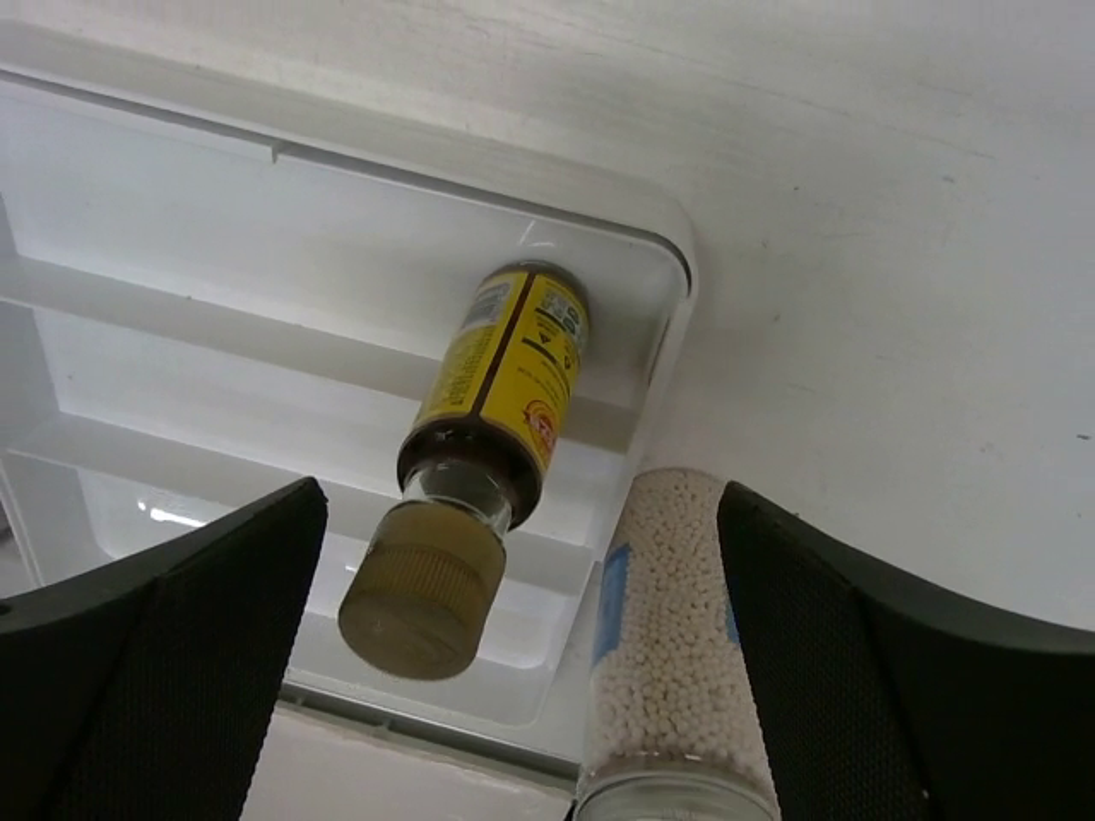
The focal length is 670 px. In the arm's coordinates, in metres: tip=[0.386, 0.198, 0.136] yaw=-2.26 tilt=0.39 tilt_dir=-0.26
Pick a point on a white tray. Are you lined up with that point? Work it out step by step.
White tray: pixel (233, 303)
Spot straight below the gripper: (535, 451)
Gap right in the picture ~ -0.145 m
Gap up in the picture ~ -0.008 m (measured in the arm's xy plane; from this camera angle, the point appears above the landing spot)
Picture right, in the arm's axes = (cos(yaw), sin(yaw)) = (cos(-2.26), sin(-2.26)) = (-0.636, -0.772)
Picture up, in the arm's axes = (-sin(yaw), cos(yaw)) = (0.772, -0.636)
Move = gap right * picture right + gap up * picture up = -0.145 * (-0.636, -0.772) + (-0.008) * (0.772, -0.636) = (0.086, 0.117) m
New position = tip + move = (0.386, 0.198) + (0.086, 0.117) = (0.472, 0.315) m
Distance to move = sqrt(0.086**2 + 0.117**2) = 0.145 m
Lined up (within 0.02 m)? 0.145 >= 0.02, so no
